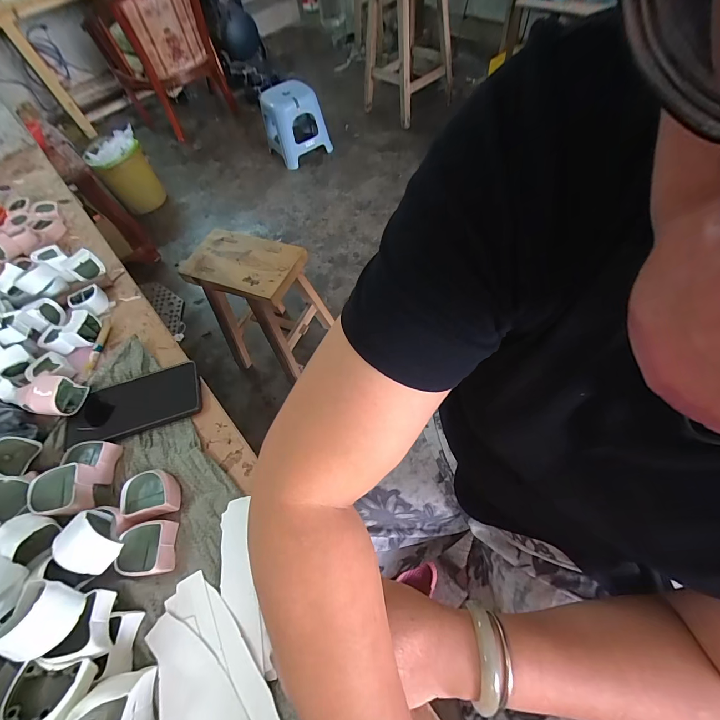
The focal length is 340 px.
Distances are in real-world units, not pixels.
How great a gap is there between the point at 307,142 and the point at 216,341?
126.4cm

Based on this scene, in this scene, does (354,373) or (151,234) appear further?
(151,234)

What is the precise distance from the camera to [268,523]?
218 mm

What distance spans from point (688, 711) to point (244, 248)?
3.530 ft

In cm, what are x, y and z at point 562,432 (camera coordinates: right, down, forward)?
(14.0, 5.0, 23.4)

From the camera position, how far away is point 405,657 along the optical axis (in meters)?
0.256

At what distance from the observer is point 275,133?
77.19 inches

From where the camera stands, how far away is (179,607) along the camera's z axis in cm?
31.5

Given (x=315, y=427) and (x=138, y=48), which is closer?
(x=315, y=427)

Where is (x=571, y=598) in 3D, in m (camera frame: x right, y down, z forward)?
(0.240, 0.271, 0.383)

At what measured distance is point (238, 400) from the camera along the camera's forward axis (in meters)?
1.222

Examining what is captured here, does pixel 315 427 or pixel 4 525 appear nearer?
pixel 315 427

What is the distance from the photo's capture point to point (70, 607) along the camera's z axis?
270mm

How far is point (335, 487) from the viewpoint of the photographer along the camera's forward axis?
0.706 ft

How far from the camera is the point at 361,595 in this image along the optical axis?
20.8 cm

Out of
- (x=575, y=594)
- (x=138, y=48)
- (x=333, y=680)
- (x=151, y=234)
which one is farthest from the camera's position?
(x=138, y=48)

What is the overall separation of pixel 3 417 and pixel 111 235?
4.837ft

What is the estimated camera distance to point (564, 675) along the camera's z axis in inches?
10.03

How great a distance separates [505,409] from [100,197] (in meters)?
1.869

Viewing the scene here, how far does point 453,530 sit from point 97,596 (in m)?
0.419

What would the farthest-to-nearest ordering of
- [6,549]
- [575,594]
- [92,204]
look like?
[92,204]
[575,594]
[6,549]

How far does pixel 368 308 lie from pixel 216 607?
1.023ft

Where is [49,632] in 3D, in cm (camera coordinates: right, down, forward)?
(-23.8, 20.9, 25.8)
